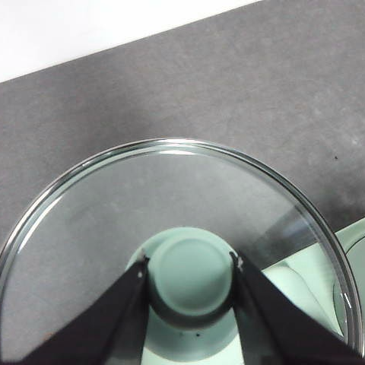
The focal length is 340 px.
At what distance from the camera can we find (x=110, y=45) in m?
0.504

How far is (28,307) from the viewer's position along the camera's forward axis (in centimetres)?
36.1

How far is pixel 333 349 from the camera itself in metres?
0.068

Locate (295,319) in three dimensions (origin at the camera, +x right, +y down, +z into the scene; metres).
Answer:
(0.026, 0.031, 0.078)

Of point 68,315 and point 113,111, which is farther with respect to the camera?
point 113,111

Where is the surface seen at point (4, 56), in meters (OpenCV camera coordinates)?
(-0.224, -0.158, 0.442)

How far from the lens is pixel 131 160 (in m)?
0.175

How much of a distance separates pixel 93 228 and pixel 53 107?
0.649 feet

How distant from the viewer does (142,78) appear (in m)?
0.489

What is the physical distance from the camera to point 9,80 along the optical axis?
47.7 centimetres

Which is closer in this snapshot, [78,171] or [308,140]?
[78,171]

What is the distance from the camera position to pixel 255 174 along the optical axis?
0.179 metres

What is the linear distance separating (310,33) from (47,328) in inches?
21.25

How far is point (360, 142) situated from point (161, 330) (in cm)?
44.0

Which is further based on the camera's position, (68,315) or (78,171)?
(68,315)

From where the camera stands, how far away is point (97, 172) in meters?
0.170

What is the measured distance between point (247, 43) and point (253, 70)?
52mm
